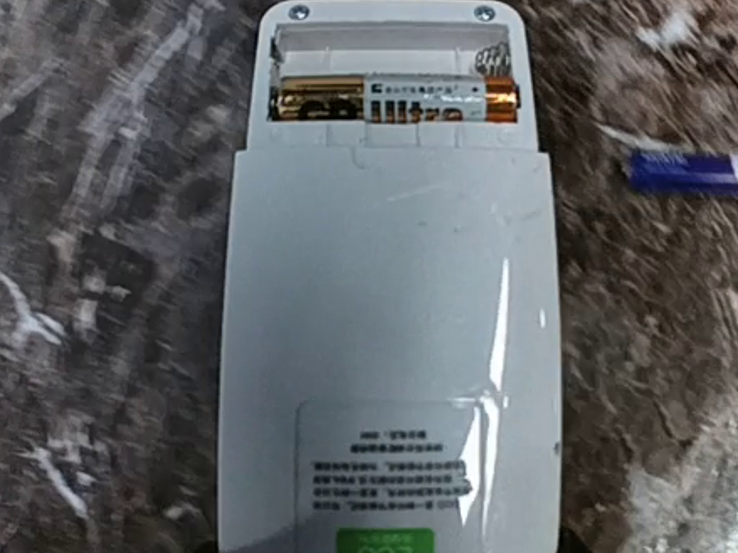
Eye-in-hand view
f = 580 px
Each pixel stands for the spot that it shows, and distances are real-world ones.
As the crow flies, the spot at pixel x=19, y=209 to the spot at pixel x=698, y=417 is 277 mm.
Checking the spot at pixel x=19, y=209 against the spot at pixel x=395, y=377, the one with less depth is the spot at pixel x=395, y=377.
When the spot at pixel x=337, y=63 and the spot at pixel x=353, y=394 are compared by distance to the camera, the closer is the spot at pixel x=353, y=394.
From the lens, the spot at pixel x=4, y=64 is about 264 mm away.
Of the spot at pixel x=698, y=417 and the spot at pixel x=101, y=407, nearest the camera position is the spot at pixel x=698, y=417.
Taking depth into account, the spot at pixel x=337, y=63 and the spot at pixel x=353, y=394 are 63 mm apart.
Taking depth into account, the spot at pixel x=395, y=377 and the spot at pixel x=4, y=64 are 305 mm apart.
